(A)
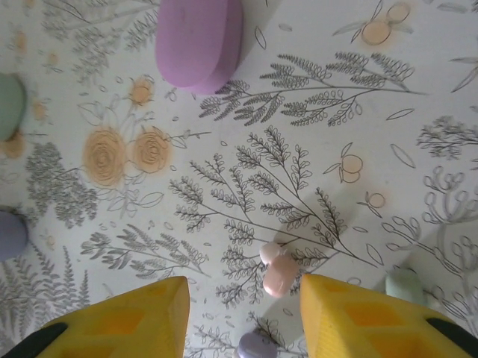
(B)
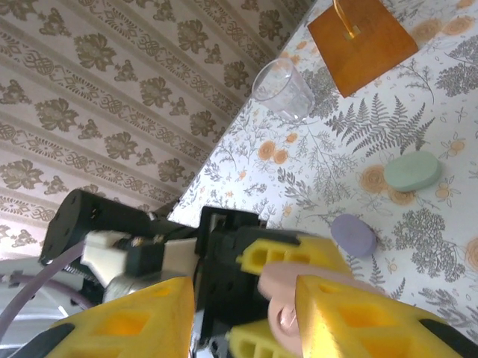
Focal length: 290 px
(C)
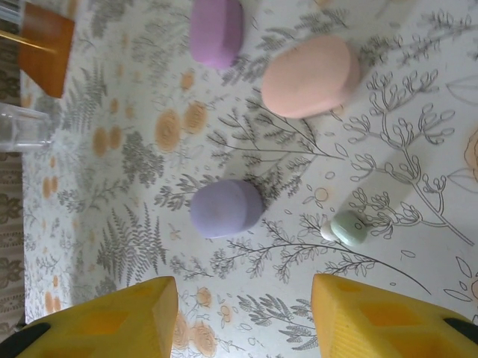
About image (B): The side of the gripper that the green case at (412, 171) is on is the right.
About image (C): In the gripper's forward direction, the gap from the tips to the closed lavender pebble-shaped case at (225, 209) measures 108 mm.
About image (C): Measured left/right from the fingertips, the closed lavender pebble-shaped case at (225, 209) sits 11 mm left.
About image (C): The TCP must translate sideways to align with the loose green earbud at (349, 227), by 60 mm right.
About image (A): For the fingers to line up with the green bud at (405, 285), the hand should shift 68 mm right.
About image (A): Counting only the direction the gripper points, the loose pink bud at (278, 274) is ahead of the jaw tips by 39 mm.
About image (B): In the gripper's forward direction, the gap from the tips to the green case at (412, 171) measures 241 mm.
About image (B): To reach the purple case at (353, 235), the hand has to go right.
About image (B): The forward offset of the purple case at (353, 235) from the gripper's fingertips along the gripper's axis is 225 mm.
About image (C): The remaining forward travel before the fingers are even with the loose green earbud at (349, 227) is 67 mm.
